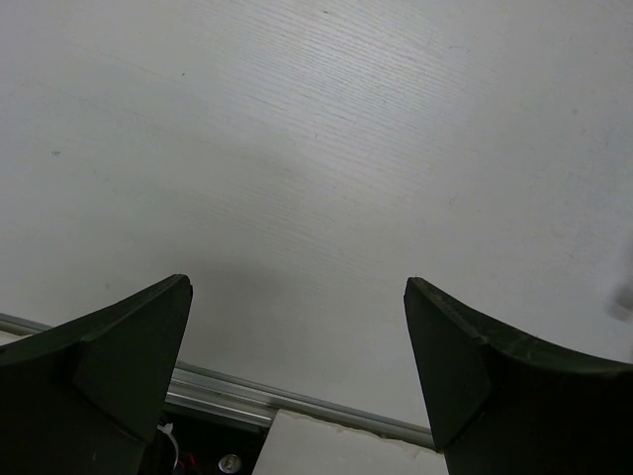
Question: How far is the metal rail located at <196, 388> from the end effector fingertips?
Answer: About 23.2 cm from the metal rail located at <196, 388>.

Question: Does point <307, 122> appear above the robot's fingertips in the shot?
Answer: Yes.

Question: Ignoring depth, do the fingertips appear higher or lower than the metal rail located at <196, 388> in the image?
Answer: The fingertips are higher in the image.

